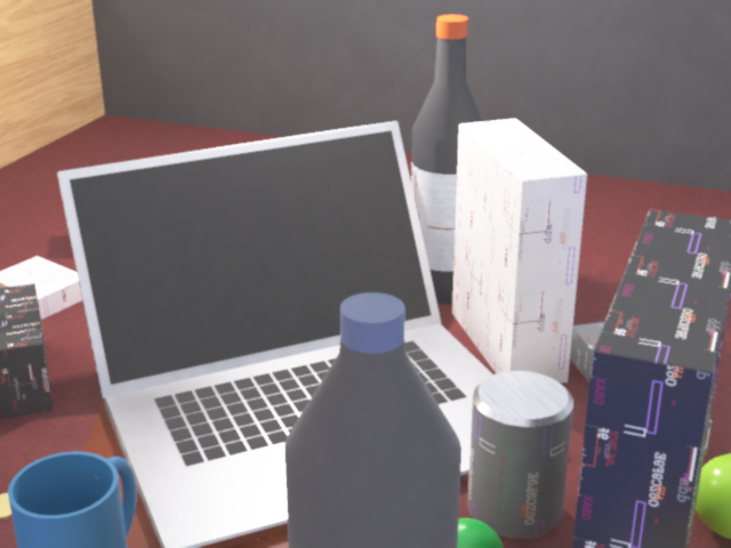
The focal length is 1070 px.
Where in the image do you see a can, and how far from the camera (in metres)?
(519, 453), 0.780 metres

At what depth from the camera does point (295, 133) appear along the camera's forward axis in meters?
1.658

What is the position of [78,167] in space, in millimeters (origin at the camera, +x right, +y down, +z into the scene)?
(-422, -157, 1553)

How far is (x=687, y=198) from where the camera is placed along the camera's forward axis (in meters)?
1.431

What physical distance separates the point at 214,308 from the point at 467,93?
0.337 meters

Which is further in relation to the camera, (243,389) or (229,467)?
(243,389)

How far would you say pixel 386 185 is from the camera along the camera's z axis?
1095 mm

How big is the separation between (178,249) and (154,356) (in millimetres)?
105

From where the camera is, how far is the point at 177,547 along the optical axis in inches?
31.14

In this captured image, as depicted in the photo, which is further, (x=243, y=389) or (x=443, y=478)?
(x=243, y=389)

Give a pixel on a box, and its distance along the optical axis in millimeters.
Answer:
(6, 353), 938 millimeters

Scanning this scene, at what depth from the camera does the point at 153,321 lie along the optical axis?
3.274ft

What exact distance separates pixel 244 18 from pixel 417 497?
4.042ft

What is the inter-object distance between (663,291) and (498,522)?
0.286 meters

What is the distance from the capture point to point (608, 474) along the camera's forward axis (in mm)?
568

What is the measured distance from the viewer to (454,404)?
3.163 ft

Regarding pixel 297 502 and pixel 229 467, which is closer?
pixel 297 502

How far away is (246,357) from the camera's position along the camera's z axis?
102.5 cm

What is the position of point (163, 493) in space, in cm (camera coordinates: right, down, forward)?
(-16.1, 17.6, 84.8)
